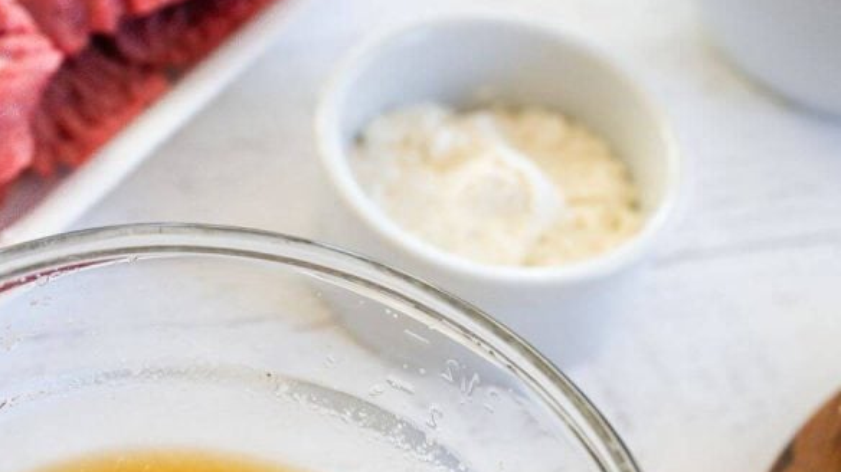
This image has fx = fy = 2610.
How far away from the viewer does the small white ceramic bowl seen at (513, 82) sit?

Seen from the camera, the small white ceramic bowl seen at (513, 82) lies at a depth of 58.5 cm.

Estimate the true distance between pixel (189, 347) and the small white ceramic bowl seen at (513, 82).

The actual distance between pixel (189, 347) and the small white ceramic bowl seen at (513, 82) is close to 13.0 cm.

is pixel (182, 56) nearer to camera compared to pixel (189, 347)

no

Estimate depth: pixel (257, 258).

In this image, the depth of pixel (257, 258) is roughly 47.7 cm.

